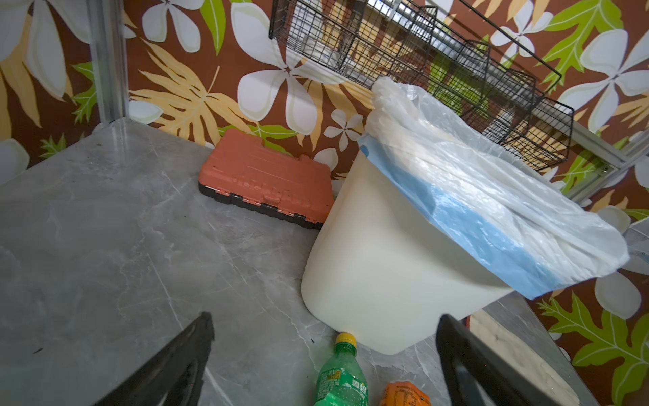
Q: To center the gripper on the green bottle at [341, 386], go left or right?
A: Right
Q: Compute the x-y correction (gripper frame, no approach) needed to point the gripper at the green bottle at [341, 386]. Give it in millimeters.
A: 22 millimeters to the right, then 196 millimeters down
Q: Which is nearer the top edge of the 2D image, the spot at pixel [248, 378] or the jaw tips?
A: The jaw tips
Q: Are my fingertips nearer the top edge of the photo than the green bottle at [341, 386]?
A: Yes
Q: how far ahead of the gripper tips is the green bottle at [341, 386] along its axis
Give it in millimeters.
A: 77 millimeters
